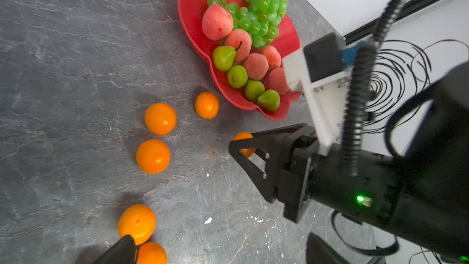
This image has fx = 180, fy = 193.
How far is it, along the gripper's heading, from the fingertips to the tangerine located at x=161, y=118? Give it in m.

Approx. 0.116 metres

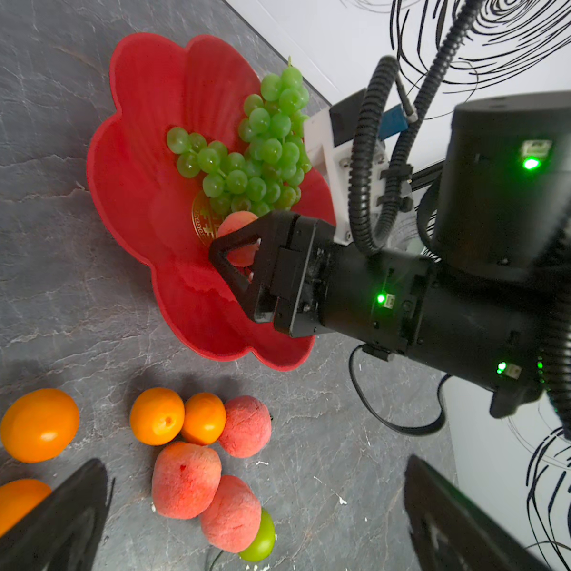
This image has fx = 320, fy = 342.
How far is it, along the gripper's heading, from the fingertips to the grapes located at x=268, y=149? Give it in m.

Approx. 0.225 metres

